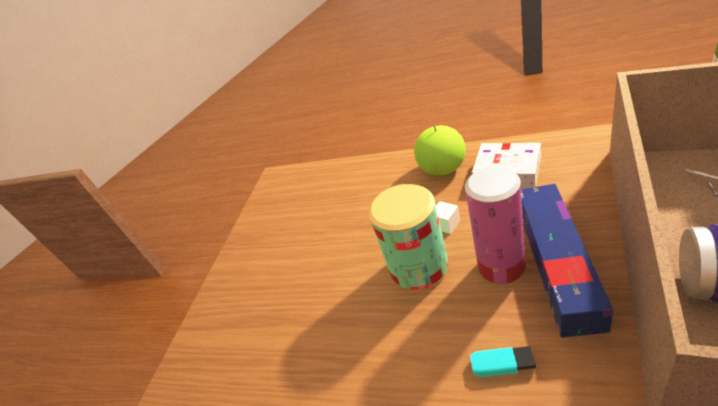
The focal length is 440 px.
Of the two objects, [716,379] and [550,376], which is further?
[550,376]

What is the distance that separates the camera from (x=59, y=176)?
141.8cm

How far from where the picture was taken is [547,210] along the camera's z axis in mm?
514

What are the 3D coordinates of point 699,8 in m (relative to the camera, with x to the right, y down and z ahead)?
(1.620, -0.923, 2.099)

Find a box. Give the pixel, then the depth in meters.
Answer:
[564,265], 0.452 meters

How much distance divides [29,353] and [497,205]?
1843mm

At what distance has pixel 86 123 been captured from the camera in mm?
2354

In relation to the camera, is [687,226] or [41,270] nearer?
[687,226]

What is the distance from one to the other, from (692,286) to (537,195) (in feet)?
0.59

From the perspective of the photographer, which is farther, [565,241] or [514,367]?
[565,241]

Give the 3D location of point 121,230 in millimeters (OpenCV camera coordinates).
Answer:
(-835, 97, 1552)

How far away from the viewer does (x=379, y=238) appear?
49.0 cm

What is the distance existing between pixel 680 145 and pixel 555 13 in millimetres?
2285

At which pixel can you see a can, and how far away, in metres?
[410, 236], 0.467 metres

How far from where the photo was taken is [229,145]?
2389 millimetres

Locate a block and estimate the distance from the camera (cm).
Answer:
(448, 216), 56.8 cm

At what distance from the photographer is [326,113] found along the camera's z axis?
235.6 cm

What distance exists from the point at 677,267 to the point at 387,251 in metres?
0.30

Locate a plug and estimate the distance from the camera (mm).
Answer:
(502, 361), 423 mm

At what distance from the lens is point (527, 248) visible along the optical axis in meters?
0.53

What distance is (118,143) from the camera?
2511 mm
